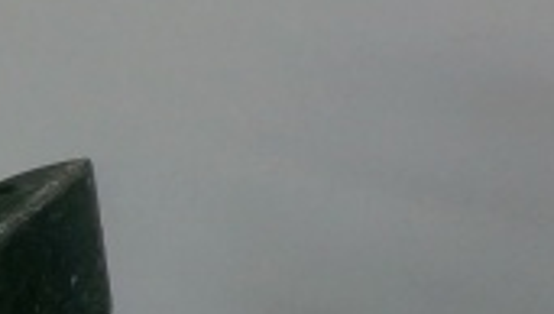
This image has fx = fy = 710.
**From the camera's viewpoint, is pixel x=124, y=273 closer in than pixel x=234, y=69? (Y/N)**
Y

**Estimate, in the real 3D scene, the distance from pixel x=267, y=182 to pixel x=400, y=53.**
~4.3cm

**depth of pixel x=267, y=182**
~14.8cm

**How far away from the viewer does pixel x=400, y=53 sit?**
~15.8cm

